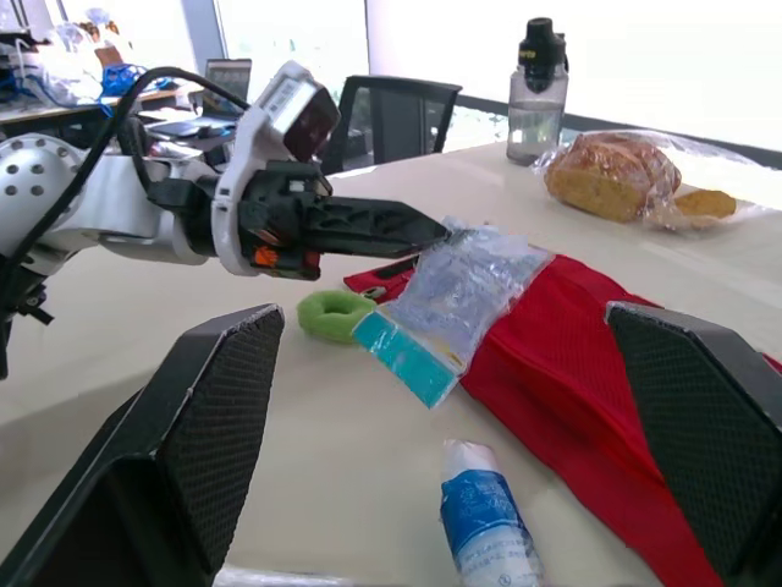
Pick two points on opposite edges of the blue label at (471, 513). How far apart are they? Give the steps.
Actual size ≈ 3.4 cm
Edges: (444, 521), (513, 502)
Apparent size = √((513 − 444)² + (521 − 502)²) = 72 px
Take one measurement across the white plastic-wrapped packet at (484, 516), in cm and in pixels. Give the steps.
Actual size ≈ 3.4 cm
Edges: (446, 531), (515, 505)
Apparent size = √((515 − 446)² + (531 − 505)²) = 74 px
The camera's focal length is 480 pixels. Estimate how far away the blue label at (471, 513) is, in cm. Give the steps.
Distance from the camera = focal length × actual size / apparent size = 480 × 3.4 / 72 = 22.7 cm
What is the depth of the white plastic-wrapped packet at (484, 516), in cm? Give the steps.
Distance from the camera = focal length × actual size / apparent size = 480 × 3.4 / 74 = 22.1 cm
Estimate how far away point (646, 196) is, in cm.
53.8
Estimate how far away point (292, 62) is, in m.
0.276
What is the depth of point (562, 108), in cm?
71.7
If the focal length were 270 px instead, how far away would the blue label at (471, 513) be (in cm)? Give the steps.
Distance from the camera = focal length × actual size / apparent size = 270 × 3.4 / 72 = 12.8 cm
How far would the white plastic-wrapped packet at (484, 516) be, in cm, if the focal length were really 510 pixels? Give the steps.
Distance from the camera = focal length × actual size / apparent size = 510 × 3.4 / 74 = 23.4 cm
